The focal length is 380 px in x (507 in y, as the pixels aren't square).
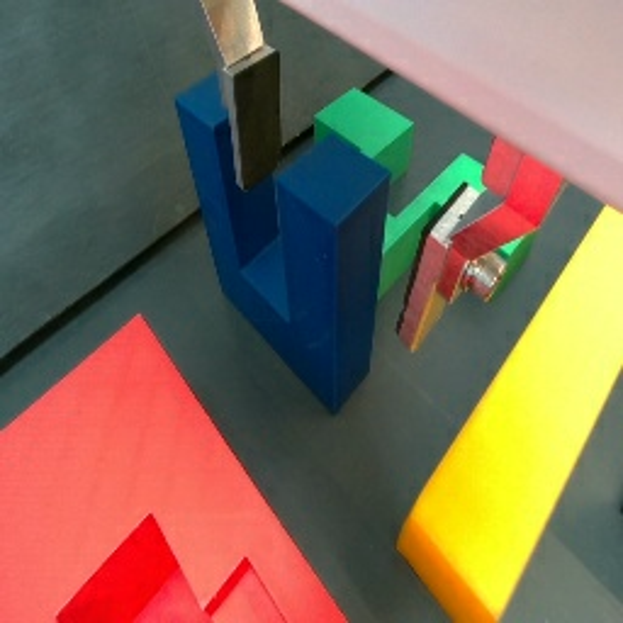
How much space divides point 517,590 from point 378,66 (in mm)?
332

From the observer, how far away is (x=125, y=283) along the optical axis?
25.7 cm

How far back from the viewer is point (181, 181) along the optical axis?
271 millimetres

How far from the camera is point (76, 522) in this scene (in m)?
0.129

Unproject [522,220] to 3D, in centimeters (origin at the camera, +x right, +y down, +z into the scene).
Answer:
(5.5, -1.8, 9.6)

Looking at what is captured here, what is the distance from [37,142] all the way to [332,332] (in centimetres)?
20.5

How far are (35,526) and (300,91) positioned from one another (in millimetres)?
284

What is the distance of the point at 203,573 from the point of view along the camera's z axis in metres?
0.120

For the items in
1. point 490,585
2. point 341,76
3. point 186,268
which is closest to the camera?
point 490,585

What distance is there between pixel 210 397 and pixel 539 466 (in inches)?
6.19

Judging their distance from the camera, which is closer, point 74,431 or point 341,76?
point 74,431

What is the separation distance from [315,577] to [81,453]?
0.092 m

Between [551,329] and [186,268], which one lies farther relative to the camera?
[186,268]

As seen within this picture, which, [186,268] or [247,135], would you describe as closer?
[247,135]

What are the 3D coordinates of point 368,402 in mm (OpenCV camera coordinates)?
(35, 36, 205)

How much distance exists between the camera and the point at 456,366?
21.2 cm

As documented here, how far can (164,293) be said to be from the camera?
0.821 ft

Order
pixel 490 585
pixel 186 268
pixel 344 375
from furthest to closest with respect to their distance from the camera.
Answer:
pixel 186 268 > pixel 344 375 > pixel 490 585

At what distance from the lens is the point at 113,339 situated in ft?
0.544

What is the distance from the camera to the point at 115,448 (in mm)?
142

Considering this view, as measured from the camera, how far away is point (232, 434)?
0.200 m

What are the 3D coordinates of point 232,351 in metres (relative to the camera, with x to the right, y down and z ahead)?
(-0.042, 0.017, 0.225)

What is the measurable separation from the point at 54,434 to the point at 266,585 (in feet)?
0.307
